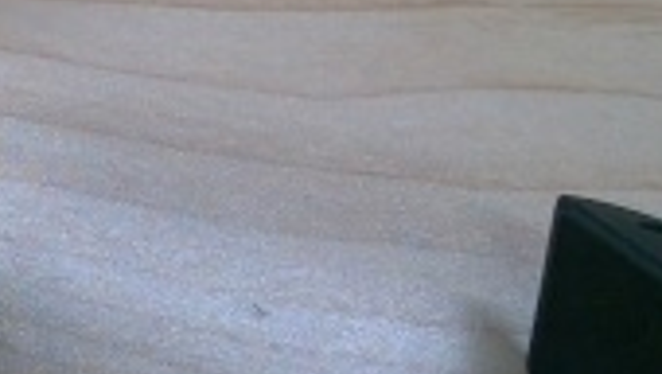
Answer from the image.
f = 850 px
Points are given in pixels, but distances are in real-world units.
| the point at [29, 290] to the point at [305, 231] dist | 4 centimeters |
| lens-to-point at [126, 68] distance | 12 centimeters |
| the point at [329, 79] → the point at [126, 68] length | 3 centimeters |
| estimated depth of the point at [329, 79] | 13 centimeters |
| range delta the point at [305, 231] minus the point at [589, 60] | -2 centimeters |
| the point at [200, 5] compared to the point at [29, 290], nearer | The point at [29, 290] |
